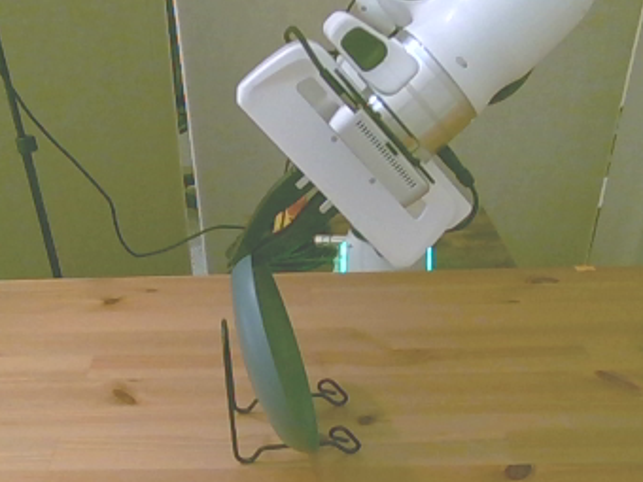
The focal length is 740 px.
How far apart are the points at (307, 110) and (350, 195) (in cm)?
7.4
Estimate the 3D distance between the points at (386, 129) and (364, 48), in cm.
6.5
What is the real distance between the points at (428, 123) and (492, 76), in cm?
5.6
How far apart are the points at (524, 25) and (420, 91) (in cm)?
8.2
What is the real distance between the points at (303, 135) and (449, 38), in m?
0.124
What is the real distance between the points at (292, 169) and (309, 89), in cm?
6.3
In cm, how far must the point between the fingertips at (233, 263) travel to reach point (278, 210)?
6.3
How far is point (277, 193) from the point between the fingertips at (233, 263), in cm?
7.2
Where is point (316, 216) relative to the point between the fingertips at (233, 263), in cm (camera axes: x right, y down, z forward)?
6.9, -3.6, -2.7
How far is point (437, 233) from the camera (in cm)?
60.3
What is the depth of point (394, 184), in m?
0.588
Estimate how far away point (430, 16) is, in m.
0.540
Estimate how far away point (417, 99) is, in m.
0.534
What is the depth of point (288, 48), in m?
0.537
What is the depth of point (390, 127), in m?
0.555
